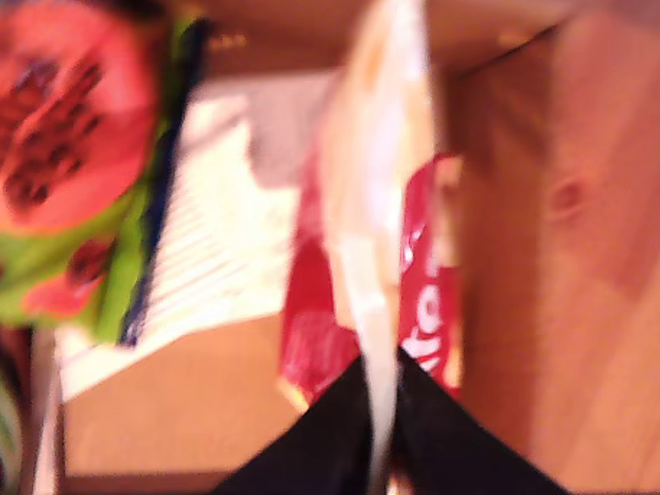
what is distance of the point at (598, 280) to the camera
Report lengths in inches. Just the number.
10.8
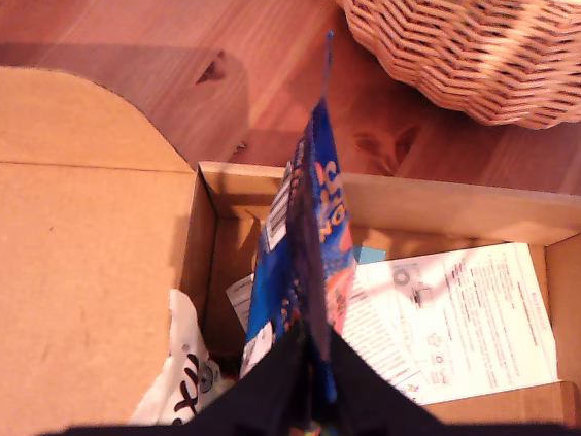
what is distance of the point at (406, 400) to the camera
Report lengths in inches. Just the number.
3.4
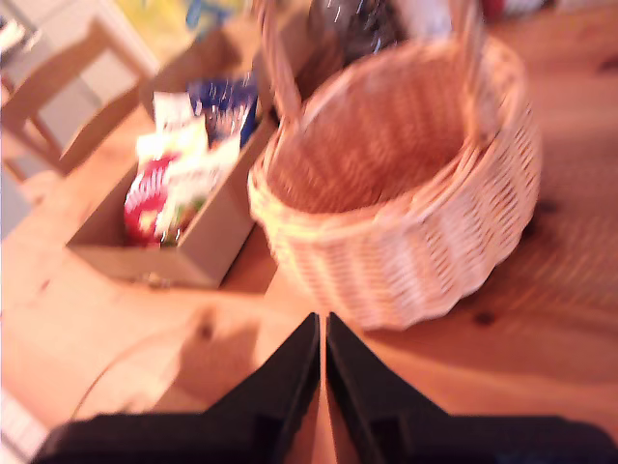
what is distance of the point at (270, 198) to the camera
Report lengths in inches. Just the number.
11.8
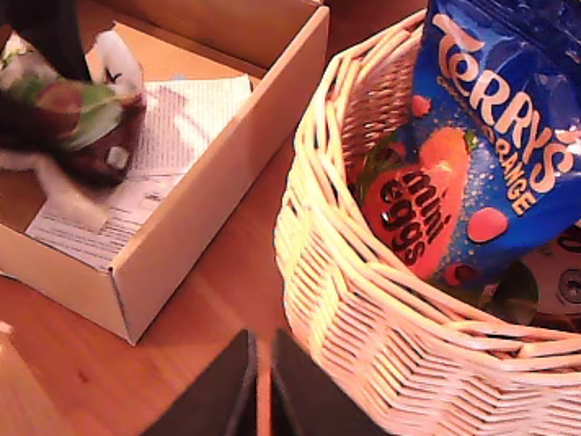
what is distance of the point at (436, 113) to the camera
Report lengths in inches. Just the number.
11.7
